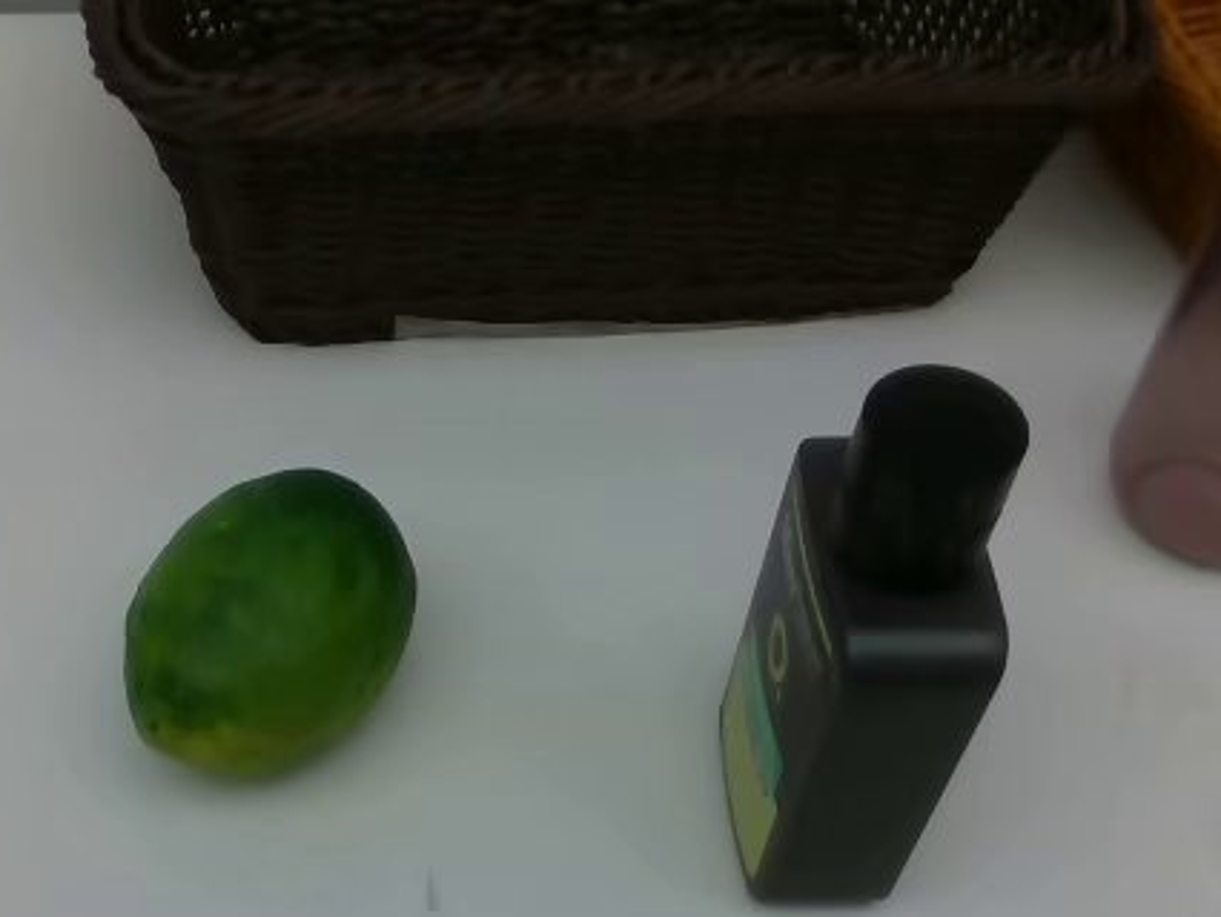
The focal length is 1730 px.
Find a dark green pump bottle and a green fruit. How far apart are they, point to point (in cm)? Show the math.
Dark green pump bottle: pixel (869, 660), depth ≈ 34.4 cm
Green fruit: pixel (270, 617), depth ≈ 39.2 cm
Gap across the image ≈ 12.3 cm
Depth gap = 39.2 - 34.4 = 4.8 cm
Distance = √(gap across the image² + depth gap²) = √(12.3² + 4.8²) = 13.2 cm
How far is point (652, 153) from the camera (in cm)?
47.0
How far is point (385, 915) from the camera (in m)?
0.422
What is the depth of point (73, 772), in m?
0.440
